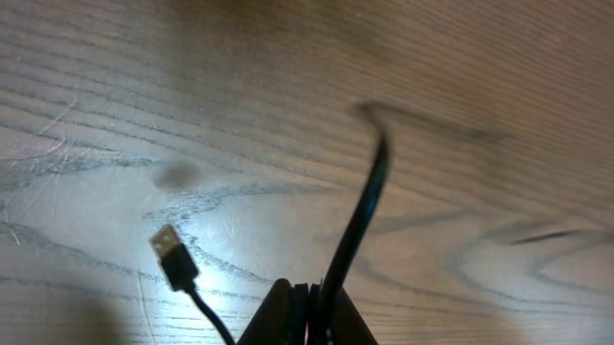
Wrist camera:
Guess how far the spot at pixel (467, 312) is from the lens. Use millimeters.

~304 mm.

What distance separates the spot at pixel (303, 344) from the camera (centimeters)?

~7.9 cm.

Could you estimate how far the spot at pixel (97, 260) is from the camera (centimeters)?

~19.2 cm.

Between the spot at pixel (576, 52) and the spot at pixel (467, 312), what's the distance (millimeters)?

~218 mm.

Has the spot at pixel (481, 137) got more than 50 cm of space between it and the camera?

No.

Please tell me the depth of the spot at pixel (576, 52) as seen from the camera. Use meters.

~0.242 m.

